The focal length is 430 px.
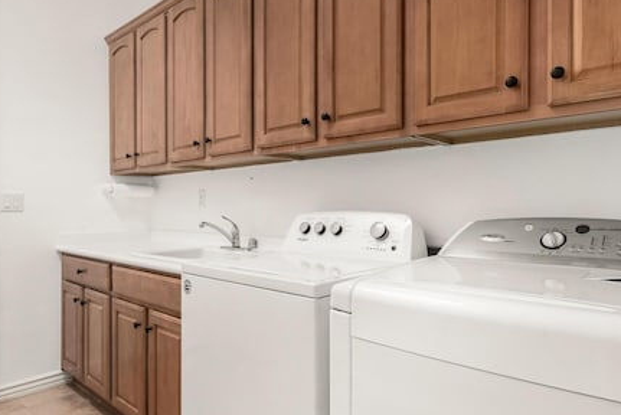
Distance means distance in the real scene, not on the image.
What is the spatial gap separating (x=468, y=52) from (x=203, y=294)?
1110mm

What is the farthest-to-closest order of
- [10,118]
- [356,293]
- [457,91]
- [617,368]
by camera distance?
[10,118]
[457,91]
[356,293]
[617,368]

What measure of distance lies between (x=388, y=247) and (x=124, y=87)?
6.82 ft

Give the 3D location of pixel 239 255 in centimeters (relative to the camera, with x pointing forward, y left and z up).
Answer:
(194, 32, -22)

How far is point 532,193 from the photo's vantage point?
1414 mm

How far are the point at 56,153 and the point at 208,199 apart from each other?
40.4 inches

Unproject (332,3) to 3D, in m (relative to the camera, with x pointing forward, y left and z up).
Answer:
(1.57, -0.08, 0.74)

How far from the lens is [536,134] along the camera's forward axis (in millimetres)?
1406

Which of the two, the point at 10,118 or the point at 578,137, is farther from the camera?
the point at 10,118

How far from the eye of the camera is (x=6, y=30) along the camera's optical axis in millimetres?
2475

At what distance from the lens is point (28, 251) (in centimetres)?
255

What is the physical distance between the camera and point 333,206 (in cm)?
195

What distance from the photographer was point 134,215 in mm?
3014

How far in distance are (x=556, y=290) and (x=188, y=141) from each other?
183 centimetres

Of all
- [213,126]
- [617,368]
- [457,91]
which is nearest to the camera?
[617,368]

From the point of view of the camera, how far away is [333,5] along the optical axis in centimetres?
156

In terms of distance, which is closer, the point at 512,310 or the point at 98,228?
the point at 512,310

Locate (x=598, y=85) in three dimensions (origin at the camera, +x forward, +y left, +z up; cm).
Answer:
(106, -69, 29)

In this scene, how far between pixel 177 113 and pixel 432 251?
1.49m

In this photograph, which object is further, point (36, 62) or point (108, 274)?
point (36, 62)

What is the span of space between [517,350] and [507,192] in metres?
0.83

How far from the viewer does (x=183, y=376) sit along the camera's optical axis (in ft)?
4.99

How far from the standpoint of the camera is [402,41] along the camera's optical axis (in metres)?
1.40
